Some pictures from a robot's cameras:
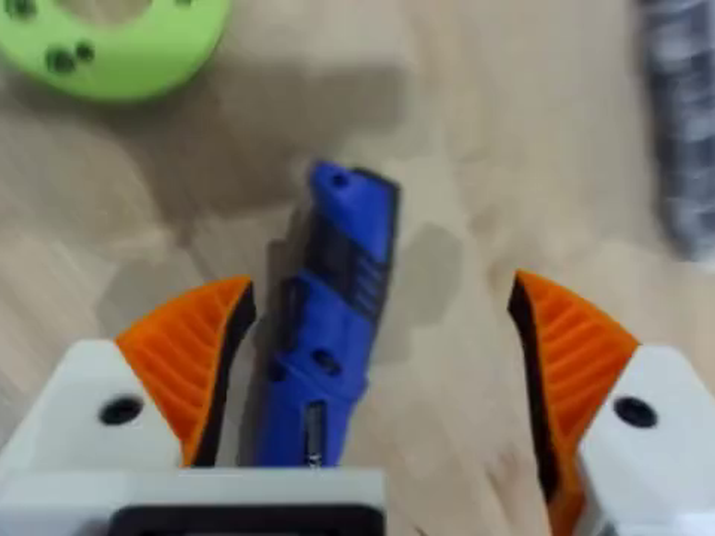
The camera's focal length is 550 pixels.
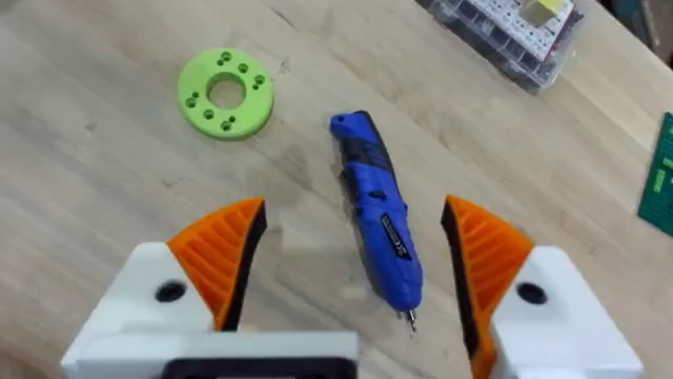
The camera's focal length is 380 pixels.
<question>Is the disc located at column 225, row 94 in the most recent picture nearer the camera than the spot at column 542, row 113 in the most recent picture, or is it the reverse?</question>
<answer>The disc located at column 225, row 94 in the most recent picture.</answer>
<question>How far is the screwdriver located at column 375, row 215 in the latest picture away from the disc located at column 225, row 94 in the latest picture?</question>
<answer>0.194 meters.</answer>
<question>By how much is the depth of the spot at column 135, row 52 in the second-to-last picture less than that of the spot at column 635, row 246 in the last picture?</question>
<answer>0.318 meters.</answer>
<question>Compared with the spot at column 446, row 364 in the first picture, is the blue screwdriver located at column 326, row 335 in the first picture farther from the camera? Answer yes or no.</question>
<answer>No.</answer>
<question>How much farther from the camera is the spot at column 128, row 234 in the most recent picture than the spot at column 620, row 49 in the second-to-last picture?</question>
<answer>0.062 meters.</answer>
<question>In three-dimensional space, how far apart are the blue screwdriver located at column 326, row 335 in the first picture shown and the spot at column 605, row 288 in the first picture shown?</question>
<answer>0.218 meters.</answer>
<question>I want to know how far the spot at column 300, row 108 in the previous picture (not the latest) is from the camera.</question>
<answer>0.246 meters.</answer>
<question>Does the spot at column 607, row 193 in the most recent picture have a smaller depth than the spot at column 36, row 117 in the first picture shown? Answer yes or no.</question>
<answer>No.</answer>
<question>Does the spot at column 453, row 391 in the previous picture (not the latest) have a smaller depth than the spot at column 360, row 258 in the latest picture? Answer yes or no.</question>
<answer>Yes.</answer>
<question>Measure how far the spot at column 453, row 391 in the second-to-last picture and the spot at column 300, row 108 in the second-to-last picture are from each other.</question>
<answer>0.204 meters.</answer>
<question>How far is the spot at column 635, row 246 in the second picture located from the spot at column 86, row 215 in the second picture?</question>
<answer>0.651 meters.</answer>
